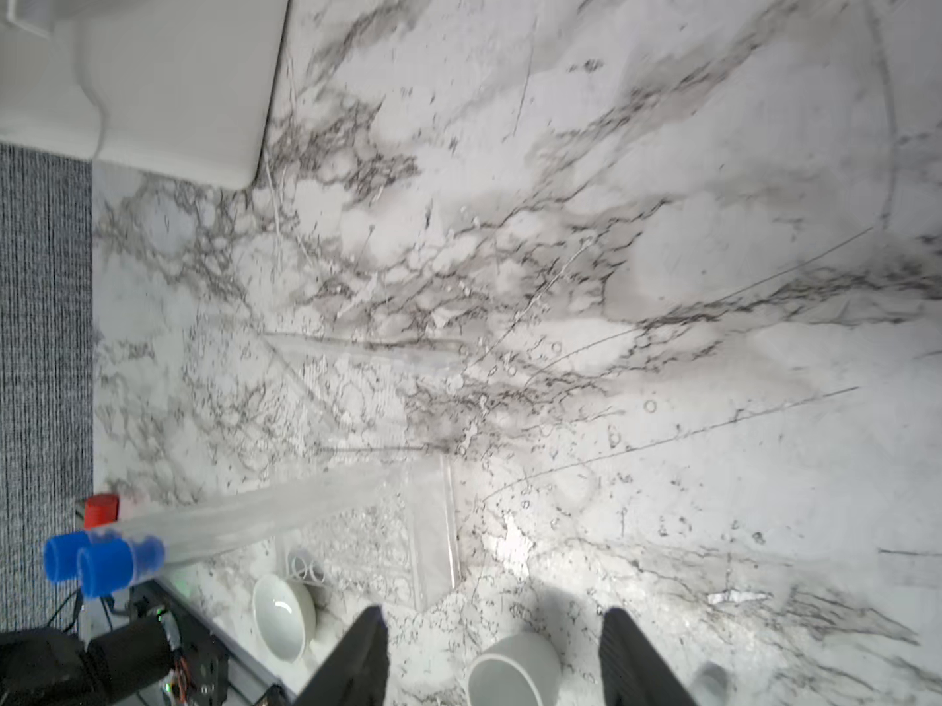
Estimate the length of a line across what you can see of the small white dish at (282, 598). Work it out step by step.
Real size ~ 6.2 cm
Edge pixels: (283, 579), (283, 660)
Apparent size = 660 - 579 = 81 px
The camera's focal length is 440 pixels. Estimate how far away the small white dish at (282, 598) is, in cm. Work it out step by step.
Distance = focal length * real size / apparent size = 440 * 6.2 / 81 = 33.7 cm
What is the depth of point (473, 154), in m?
0.251
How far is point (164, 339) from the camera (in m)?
0.465
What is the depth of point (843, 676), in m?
0.171
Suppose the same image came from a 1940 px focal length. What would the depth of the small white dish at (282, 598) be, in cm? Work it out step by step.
Distance = focal length * real size / apparent size = 1940 * 6.2 / 81 = 148.5 cm
